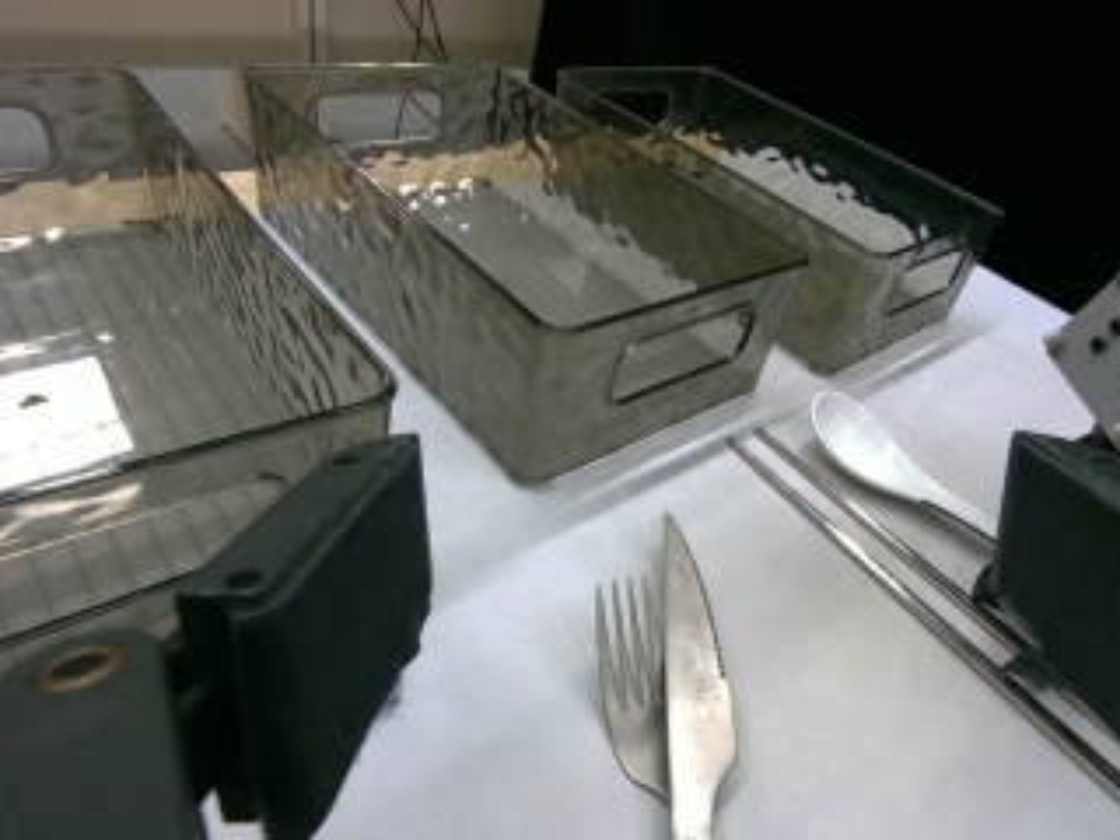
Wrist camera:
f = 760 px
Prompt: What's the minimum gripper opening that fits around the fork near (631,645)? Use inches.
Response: 0.7

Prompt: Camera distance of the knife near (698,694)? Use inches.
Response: 9.2

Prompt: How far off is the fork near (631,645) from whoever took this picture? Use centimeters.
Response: 25.5

